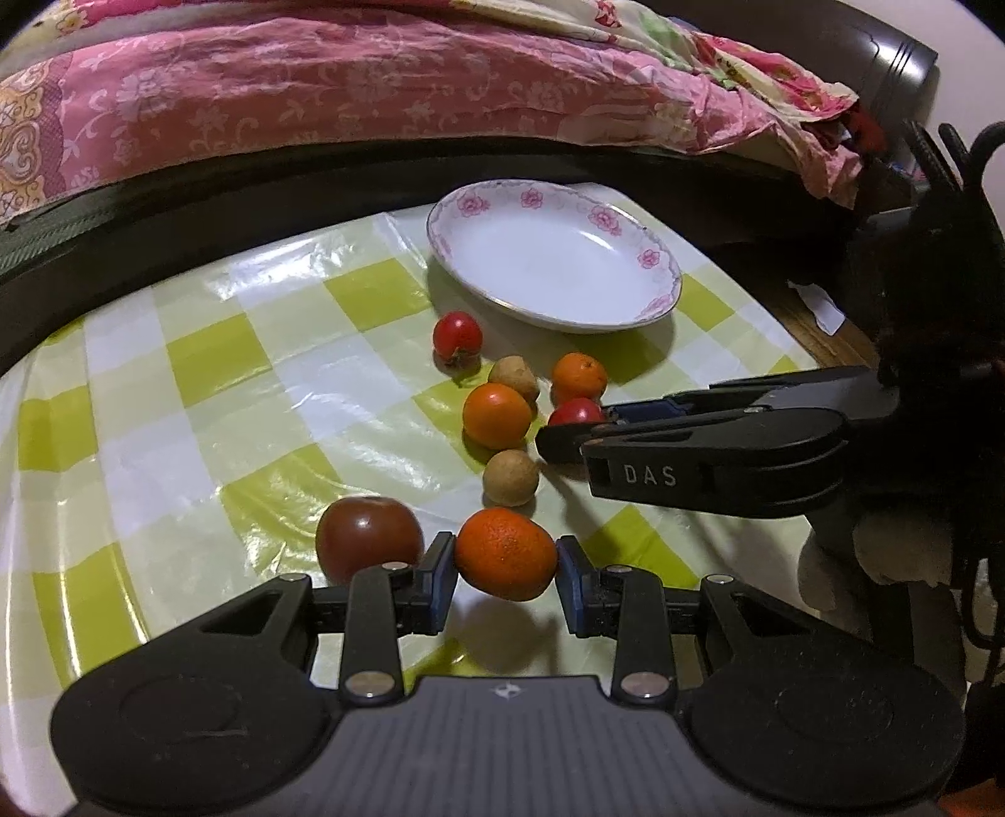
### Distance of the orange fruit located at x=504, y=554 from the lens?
13.1 centimeters.

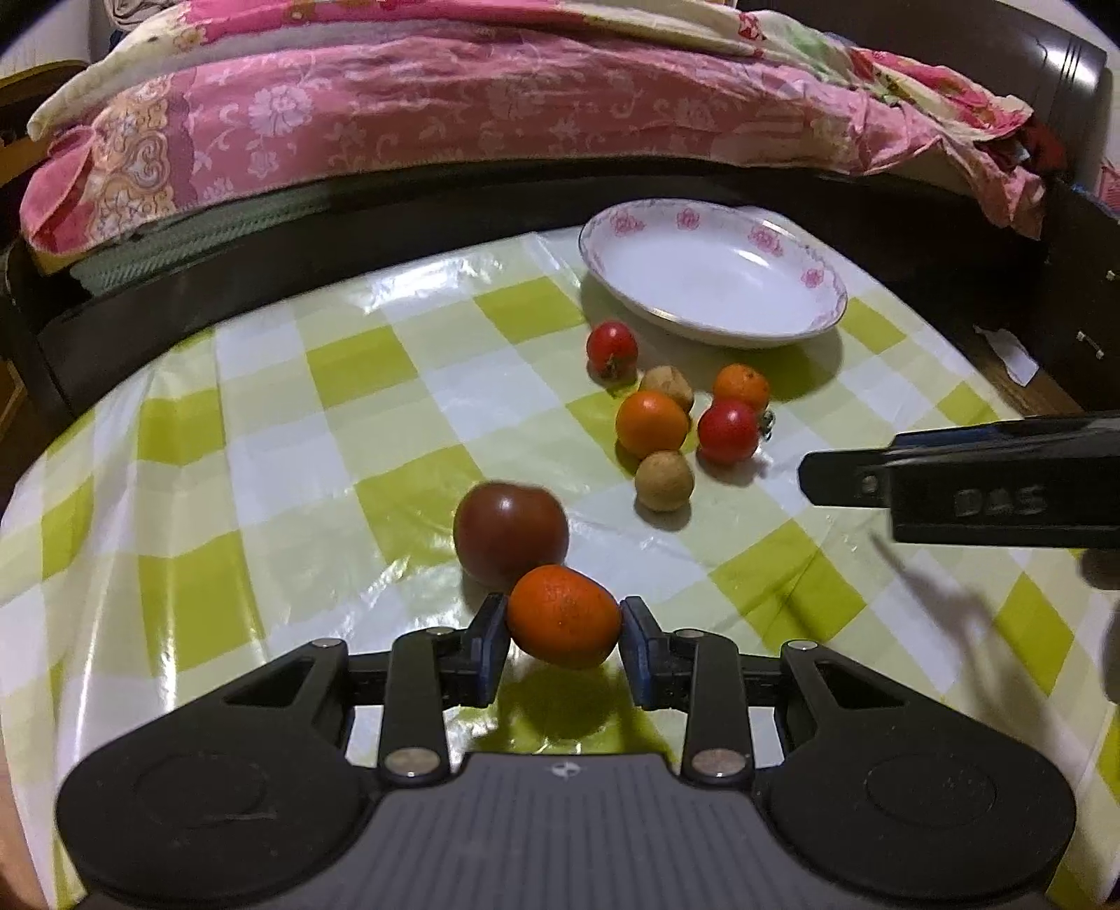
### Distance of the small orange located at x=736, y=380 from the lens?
25.3 centimeters.

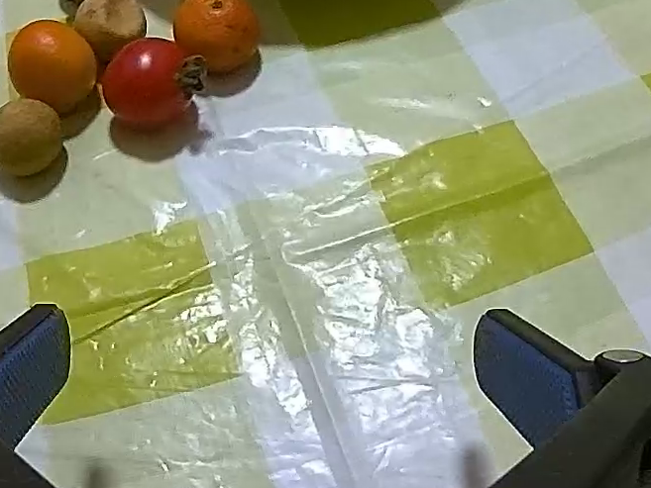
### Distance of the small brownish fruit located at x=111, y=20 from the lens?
26.2 centimeters.

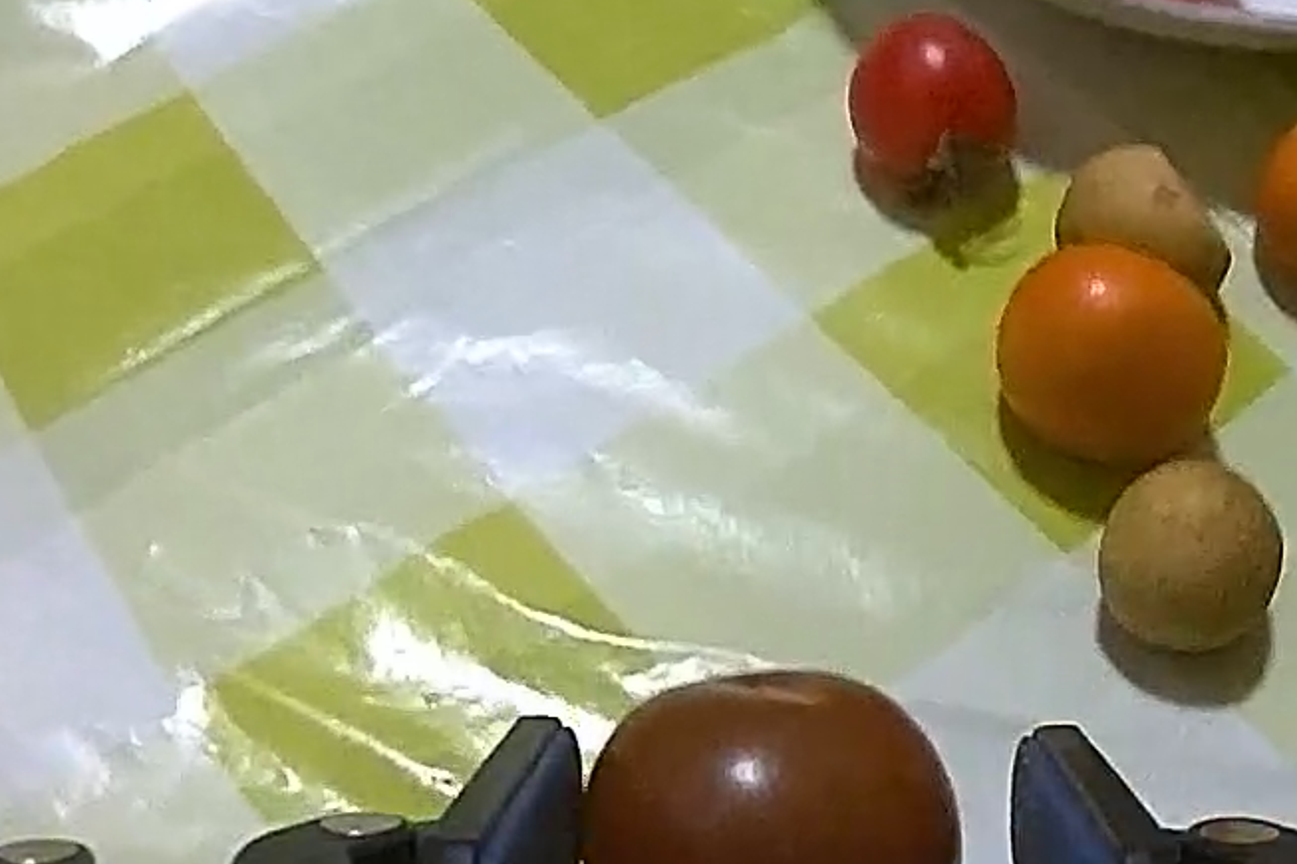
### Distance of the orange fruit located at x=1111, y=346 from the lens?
20.6 centimeters.

